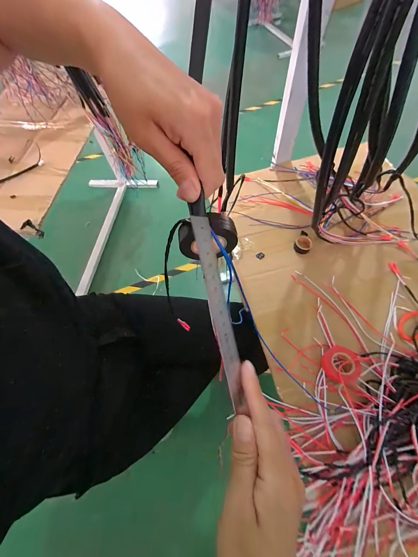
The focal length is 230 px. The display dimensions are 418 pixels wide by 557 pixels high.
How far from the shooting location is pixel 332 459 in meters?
0.33

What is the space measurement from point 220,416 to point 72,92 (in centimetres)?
139.0

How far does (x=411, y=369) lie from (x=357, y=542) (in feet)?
0.85

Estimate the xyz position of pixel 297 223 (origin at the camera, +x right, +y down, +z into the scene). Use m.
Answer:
(0.208, -0.128, 0.535)

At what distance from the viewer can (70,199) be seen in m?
1.50

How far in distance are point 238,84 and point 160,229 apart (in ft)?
3.64

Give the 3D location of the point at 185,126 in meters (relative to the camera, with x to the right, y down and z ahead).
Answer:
(-0.016, -0.105, 0.157)

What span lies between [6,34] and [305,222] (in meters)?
0.54

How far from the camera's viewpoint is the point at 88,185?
5.038 feet

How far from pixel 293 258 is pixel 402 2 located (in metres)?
0.36

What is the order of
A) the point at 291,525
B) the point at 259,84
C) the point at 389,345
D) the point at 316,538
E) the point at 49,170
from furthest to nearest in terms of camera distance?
the point at 259,84, the point at 49,170, the point at 389,345, the point at 316,538, the point at 291,525

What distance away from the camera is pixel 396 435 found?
335mm

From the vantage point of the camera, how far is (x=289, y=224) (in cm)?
53.7

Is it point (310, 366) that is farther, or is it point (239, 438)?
point (310, 366)

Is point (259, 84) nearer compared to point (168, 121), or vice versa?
point (168, 121)

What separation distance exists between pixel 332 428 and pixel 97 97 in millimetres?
1171

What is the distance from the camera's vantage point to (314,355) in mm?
412

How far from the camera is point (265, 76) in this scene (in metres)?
1.84

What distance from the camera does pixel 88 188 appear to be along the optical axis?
1533 millimetres

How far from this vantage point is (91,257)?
1.28 metres

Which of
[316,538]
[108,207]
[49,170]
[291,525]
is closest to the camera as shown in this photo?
[291,525]

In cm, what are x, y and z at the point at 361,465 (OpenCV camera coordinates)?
(21.6, 26.5, 32.2)

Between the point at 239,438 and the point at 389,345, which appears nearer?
the point at 239,438
